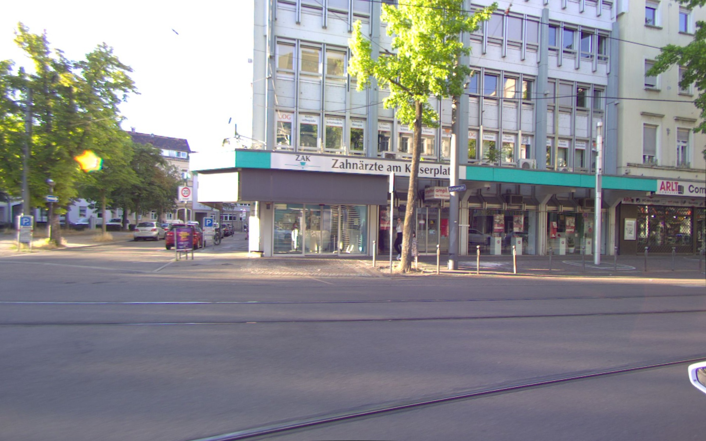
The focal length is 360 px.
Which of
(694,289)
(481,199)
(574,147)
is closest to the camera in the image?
(694,289)

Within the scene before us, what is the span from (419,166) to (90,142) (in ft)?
60.2

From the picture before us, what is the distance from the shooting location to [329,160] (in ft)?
45.1

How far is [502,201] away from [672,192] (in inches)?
403

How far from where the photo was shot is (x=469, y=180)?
55.4 ft

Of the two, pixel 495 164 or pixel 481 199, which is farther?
pixel 481 199

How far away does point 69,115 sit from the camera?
1844cm

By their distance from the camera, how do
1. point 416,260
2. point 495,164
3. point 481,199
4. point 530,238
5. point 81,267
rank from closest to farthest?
point 81,267
point 416,260
point 495,164
point 481,199
point 530,238

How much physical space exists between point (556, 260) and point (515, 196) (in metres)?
4.02

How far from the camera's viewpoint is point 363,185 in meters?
14.3

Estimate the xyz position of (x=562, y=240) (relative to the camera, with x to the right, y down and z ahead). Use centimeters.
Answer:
(1273, 105, 2232)

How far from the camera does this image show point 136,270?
1036 cm

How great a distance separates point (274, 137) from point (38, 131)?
13.0 metres

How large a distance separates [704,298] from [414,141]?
8.35 metres

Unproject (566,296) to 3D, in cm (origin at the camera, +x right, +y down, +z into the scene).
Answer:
(445, 149, 764)

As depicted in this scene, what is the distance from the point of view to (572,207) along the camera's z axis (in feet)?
64.9

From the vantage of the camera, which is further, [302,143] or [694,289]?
[302,143]

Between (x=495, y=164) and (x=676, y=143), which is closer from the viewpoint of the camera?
(x=495, y=164)

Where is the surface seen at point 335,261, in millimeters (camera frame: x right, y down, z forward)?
(-729, 1337, 13283)

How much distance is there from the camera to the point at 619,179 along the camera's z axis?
689 inches

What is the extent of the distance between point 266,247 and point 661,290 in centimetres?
1303

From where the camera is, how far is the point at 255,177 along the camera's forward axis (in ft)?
43.4

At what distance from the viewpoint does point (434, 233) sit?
2046 cm
